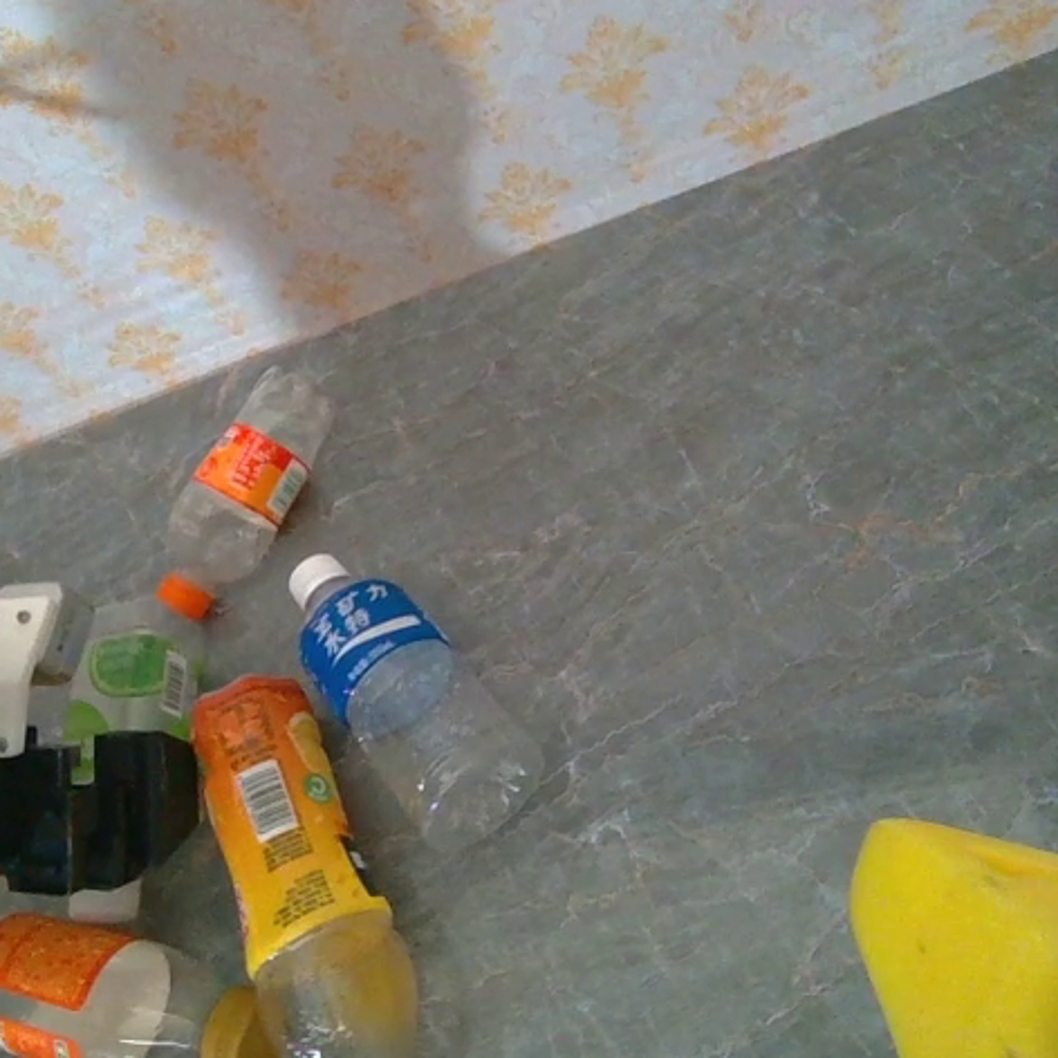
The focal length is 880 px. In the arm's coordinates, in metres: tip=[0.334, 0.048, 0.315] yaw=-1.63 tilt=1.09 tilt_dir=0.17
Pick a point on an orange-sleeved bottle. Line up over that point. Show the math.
Orange-sleeved bottle: at (288, 861)
Where the gripper would land: (736, 1034)
Error right in the picture ≈ -0.160 m
Error up in the picture ≈ 0.064 m
Picture right, in the arm's axes = (cos(yaw), sin(yaw)) = (cos(-1.63), sin(-1.63)) = (-0.059, -0.998)
Picture up, in the arm's axes = (-sin(yaw), cos(yaw)) = (0.998, -0.059)
Move = error right · picture right + error up · picture up = -0.160 · (-0.059, -0.998) + 0.064 · (0.998, -0.059) = (0.073, 0.156) m
New position = tip + move = (0.334, 0.048) + (0.073, 0.156) = (0.407, 0.204) m
Length of the move = √(0.073² + 0.156²) = 0.172 m
Lined up before the move (within 0.02 m)? 0.172 ≥ 0.02, so no
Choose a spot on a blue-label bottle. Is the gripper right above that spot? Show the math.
Blue-label bottle: at (400, 684)
Where the gripper would land: (736, 1034)
Error right in the picture ≈ -0.111 m
Error up in the picture ≈ 0.136 m
Picture right, in the arm's axes = (cos(yaw), sin(yaw)) = (cos(-1.63), sin(-1.63)) = (-0.059, -0.998)
Picture up, in the arm's axes = (-sin(yaw), cos(yaw)) = (0.998, -0.059)
Move = error right · picture right + error up · picture up = -0.111 · (-0.059, -0.998) + 0.136 · (0.998, -0.059) = (0.142, 0.103) m
New position = tip + move = (0.334, 0.048) + (0.142, 0.103) = (0.476, 0.151) m
Length of the move = √(0.142² + 0.103²) = 0.175 m
Lined up (within 0.02 m)? 0.175 ≥ 0.02, so no
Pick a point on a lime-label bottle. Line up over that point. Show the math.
Lime-label bottle: at (140, 675)
Where the gripper would land: (736, 1034)
Error right in the picture ≈ -0.261 m
Error up in the picture ≈ 0.167 m
Picture right, in the arm's axes = (cos(yaw), sin(yaw)) = (cos(-1.63), sin(-1.63)) = (-0.059, -0.998)
Picture up, in the arm's axes = (-sin(yaw), cos(yaw)) = (0.998, -0.059)
Move = error right · picture right + error up · picture up = -0.261 · (-0.059, -0.998) + 0.167 · (0.998, -0.059) = (0.182, 0.251) m
New position = tip + move = (0.334, 0.048) + (0.182, 0.251) = (0.516, 0.299) m
Length of the move = √(0.182² + 0.251²) = 0.310 m
Lined up before the move (within 0.02 m)? 0.310 ≥ 0.02, so no
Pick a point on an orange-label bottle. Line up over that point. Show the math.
Orange-label bottle: at (249, 476)
Where the gripper would land: (736, 1034)
Error right in the picture ≈ -0.208 m
Error up in the picture ≈ 0.281 m
Picture right, in the arm's axes = (cos(yaw), sin(yaw)) = (cos(-1.63), sin(-1.63)) = (-0.059, -0.998)
Picture up, in the arm's axes = (-sin(yaw), cos(yaw)) = (0.998, -0.059)
Move = error right · picture right + error up · picture up = -0.208 · (-0.059, -0.998) + 0.281 · (0.998, -0.059) = (0.293, 0.191) m
New position = tip + move = (0.334, 0.048) + (0.293, 0.191) = (0.627, 0.239) m
Length of the move = √(0.293² + 0.191²) = 0.350 m
Lined up before the move (within 0.02 m)? 0.350 ≥ 0.02, so no
